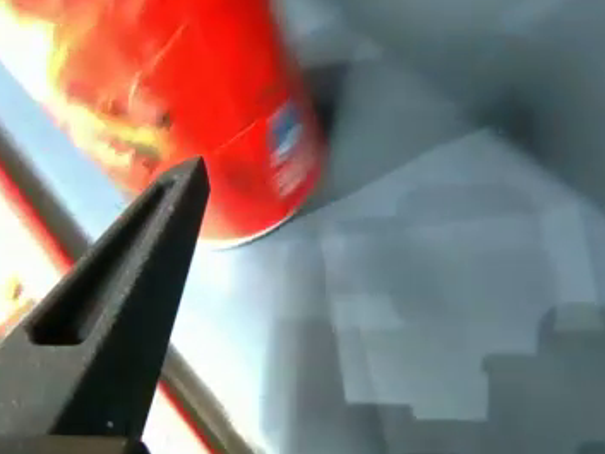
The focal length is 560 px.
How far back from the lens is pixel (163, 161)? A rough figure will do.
It's about 14 centimetres away.
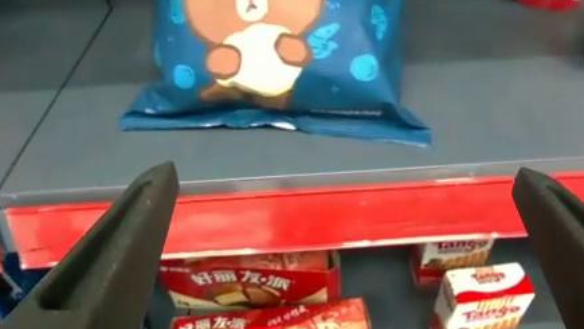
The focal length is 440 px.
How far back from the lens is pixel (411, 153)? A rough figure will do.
It's about 28 centimetres away.
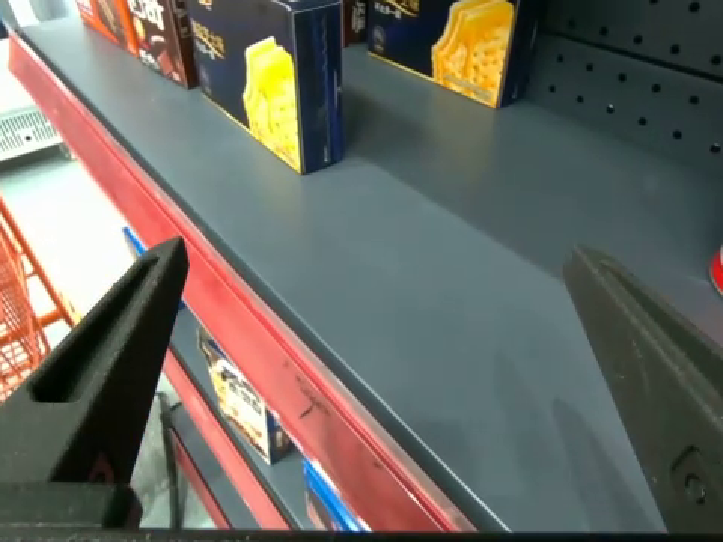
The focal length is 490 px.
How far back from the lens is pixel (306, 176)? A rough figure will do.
It's about 36 centimetres away.
